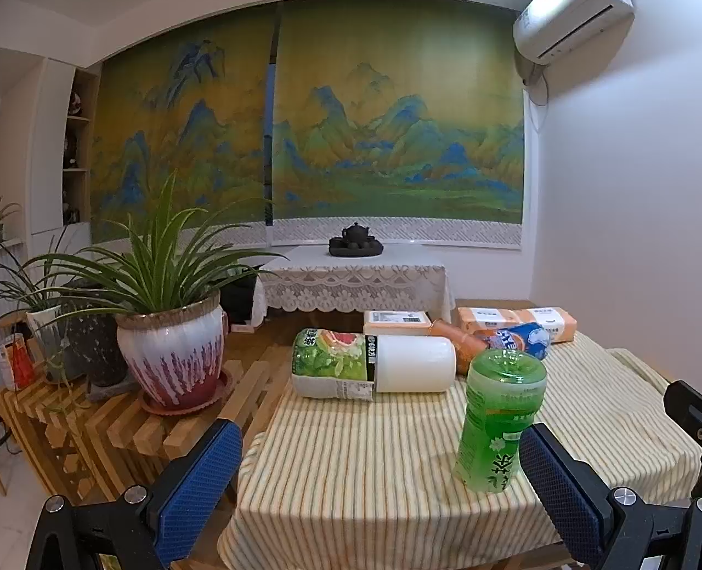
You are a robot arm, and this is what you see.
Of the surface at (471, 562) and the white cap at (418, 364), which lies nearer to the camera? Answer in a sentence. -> Between the surface at (471, 562) and the white cap at (418, 364), the lens is nearest to the surface at (471, 562).
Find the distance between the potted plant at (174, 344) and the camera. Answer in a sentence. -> From where the picture was taken, the potted plant at (174, 344) is about 36 centimetres away.
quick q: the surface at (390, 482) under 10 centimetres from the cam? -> no
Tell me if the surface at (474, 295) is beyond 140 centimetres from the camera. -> yes
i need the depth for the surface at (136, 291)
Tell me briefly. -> The surface at (136, 291) sits 39 centimetres from the camera.
